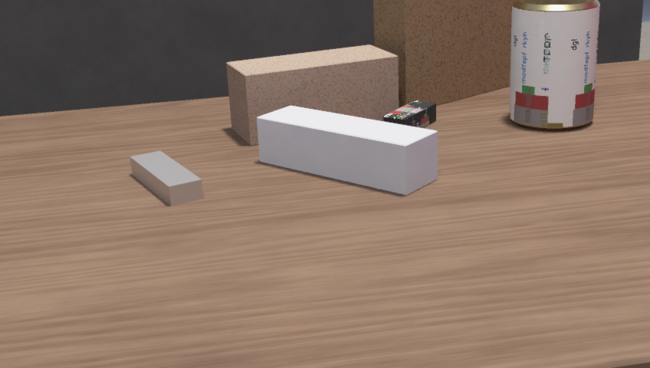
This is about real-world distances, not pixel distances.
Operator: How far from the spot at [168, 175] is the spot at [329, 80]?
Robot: ~19 centimetres
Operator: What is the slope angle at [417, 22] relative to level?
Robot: ~90 degrees
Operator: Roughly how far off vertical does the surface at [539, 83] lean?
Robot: ~0 degrees
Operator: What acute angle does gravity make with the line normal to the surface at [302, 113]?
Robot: ~0 degrees
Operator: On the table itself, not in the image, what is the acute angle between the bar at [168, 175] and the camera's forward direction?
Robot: ~29 degrees
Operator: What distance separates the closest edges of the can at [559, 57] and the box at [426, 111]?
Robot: ~7 centimetres
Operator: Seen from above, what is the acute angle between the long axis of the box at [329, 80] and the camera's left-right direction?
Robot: ~21 degrees
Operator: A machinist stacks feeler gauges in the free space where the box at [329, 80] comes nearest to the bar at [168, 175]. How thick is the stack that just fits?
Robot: ~9 centimetres
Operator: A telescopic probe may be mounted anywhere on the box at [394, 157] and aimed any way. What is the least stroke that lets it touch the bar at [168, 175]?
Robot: ~7 centimetres
